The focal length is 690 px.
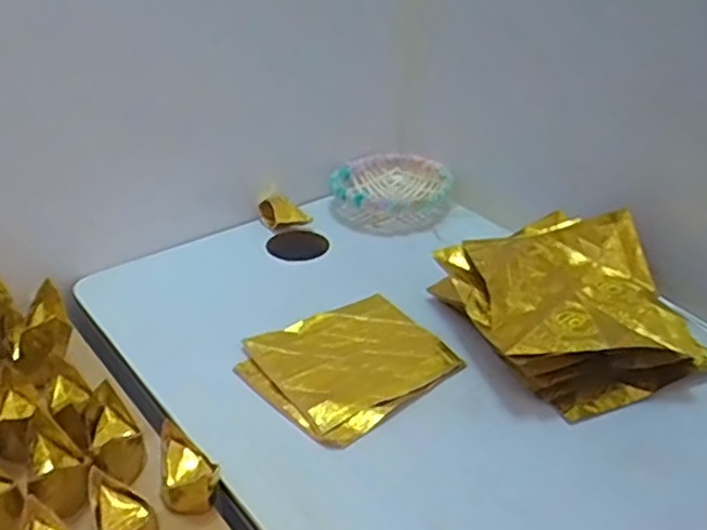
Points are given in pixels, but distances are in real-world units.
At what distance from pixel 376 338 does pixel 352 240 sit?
0.567 feet

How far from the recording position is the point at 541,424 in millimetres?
471

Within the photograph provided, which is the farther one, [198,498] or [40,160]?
[40,160]

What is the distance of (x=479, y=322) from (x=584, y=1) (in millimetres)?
248

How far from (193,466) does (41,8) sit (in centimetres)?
68.7

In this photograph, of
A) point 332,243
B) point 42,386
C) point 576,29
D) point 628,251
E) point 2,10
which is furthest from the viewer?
point 2,10

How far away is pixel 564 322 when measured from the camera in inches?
19.07

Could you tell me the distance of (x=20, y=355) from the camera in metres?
0.490

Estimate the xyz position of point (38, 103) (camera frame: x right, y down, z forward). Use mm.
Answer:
(-420, -216, 913)

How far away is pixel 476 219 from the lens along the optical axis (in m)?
0.705

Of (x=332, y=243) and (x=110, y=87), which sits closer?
(x=332, y=243)

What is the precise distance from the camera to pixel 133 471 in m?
0.430

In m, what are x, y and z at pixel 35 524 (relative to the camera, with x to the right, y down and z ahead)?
(-0.172, 0.140, 0.370)

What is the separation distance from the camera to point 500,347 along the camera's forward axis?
0.474 meters

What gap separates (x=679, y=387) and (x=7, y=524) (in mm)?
435

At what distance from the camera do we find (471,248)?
57.0 centimetres

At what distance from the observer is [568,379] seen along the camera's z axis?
1.558ft

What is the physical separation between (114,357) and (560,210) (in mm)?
391

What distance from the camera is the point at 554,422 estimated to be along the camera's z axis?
1.531ft

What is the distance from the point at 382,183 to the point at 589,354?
1.166 feet

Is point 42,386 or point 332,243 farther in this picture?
point 332,243

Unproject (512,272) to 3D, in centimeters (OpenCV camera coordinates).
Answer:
(12.3, 0.5, 53.7)

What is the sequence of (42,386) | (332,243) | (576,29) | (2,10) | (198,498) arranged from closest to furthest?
(576,29)
(198,498)
(42,386)
(332,243)
(2,10)
